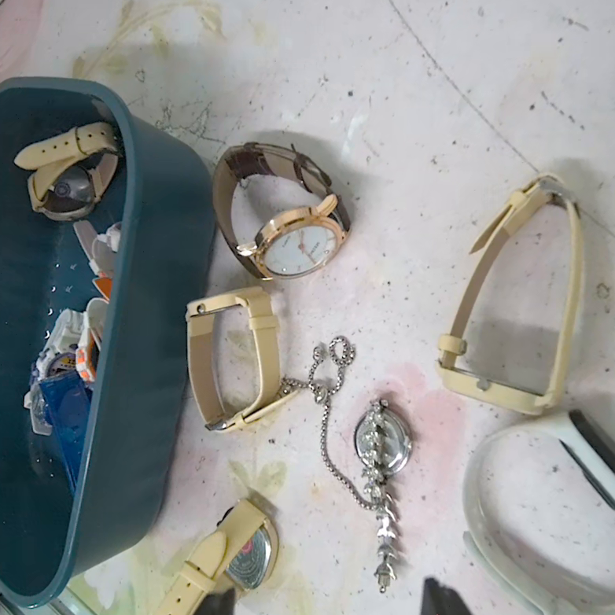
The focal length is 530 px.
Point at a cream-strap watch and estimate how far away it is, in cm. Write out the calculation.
Pixel: (542, 193)
Endpoints: (491, 403), (549, 176)
Size in the image = √((549 − 491)² + (403 − 176)²) = 234 px
True size ≈ 7.5 cm
Depth = focal length × true size ÷ size in the image = 530 × 7.5 ÷ 234 = 17.0 cm
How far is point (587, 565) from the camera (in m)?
0.186
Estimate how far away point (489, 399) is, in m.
0.173
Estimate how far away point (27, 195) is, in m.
0.339
